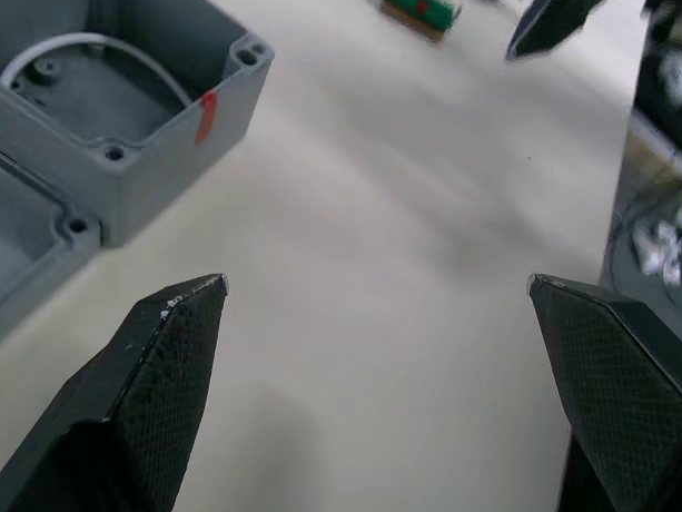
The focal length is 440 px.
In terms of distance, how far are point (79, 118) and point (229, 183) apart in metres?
0.057

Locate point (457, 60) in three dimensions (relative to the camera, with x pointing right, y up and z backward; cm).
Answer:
(7.7, 12.9, -28.7)

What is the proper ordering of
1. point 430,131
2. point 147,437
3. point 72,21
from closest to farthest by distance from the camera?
point 147,437 < point 72,21 < point 430,131

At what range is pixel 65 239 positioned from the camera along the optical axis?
124 millimetres

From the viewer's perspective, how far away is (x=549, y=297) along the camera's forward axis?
9.4 centimetres

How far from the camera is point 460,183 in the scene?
0.221 meters

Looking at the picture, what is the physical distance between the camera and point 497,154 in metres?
0.249

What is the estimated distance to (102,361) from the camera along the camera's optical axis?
0.200 feet

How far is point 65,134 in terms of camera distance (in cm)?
11.0

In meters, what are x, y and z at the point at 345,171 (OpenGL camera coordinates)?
(0.002, 0.037, -0.193)

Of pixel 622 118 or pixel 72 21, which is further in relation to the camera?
pixel 622 118

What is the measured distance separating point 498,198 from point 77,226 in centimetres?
19.1

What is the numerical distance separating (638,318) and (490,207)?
0.158 meters

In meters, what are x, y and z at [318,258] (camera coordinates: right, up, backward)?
(-0.008, -0.001, -0.165)

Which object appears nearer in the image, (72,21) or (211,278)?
(211,278)

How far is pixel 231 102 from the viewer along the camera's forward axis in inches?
5.78

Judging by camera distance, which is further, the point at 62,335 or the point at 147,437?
the point at 62,335

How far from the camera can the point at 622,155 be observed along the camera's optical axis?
0.314 m

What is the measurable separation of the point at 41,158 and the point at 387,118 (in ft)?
0.510

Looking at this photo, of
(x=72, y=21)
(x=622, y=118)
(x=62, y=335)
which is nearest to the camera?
(x=62, y=335)

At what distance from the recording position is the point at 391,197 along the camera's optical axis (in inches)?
7.74

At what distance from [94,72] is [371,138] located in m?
0.119

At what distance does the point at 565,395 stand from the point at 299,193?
12.2 centimetres
